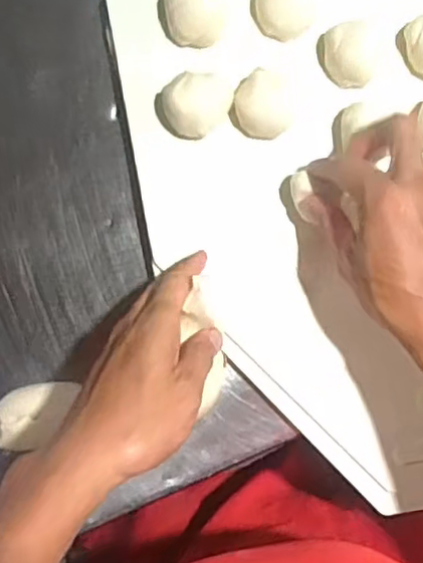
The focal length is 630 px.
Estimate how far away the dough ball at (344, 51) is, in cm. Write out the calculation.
Endpoints: (348, 21), (348, 89)
True span ≈ 5.0 cm
Apparent span = 89 - 21 = 68 px
Depth = focal length * true span / apparent span = 630 * 5.0 / 68 = 46.3 cm
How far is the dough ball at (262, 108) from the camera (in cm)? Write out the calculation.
Endpoints: (262, 68), (262, 140)
True span ≈ 5.2 cm
Apparent span = 140 - 68 = 72 px
Depth = focal length * true span / apparent span = 630 * 5.2 / 72 = 45.5 cm
